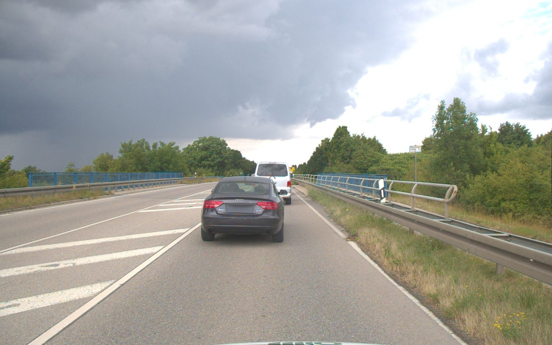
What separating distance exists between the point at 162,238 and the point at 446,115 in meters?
16.6

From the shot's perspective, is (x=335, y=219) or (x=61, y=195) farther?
(x=61, y=195)

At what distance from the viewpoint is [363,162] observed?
185ft

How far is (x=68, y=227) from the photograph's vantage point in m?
12.4

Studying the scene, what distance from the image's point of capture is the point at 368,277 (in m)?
6.94

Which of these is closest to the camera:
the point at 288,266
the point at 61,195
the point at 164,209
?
the point at 288,266

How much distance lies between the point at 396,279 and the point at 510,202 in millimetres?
10738

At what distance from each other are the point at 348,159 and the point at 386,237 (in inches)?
2022

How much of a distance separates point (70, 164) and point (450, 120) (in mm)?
43553

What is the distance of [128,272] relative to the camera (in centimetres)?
709

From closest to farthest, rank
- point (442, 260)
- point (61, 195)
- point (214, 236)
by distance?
point (442, 260) → point (214, 236) → point (61, 195)

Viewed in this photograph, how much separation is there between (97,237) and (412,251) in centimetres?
694

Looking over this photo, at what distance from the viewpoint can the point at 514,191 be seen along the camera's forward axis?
15804 mm

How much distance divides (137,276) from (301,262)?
2.72 m

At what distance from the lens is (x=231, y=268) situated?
7548mm

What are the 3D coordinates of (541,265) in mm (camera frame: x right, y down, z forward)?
(2658, 931, 4727)

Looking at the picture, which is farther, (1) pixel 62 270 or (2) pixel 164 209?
(2) pixel 164 209

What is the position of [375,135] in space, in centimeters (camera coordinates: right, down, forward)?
(1575, -536, 7682)

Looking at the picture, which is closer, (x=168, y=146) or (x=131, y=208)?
(x=131, y=208)

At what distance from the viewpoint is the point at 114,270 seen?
7196mm

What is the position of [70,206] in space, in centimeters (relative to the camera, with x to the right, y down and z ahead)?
(-872, 147, 1927)

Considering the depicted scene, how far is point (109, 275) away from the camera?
684 cm

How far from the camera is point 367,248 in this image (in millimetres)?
9358
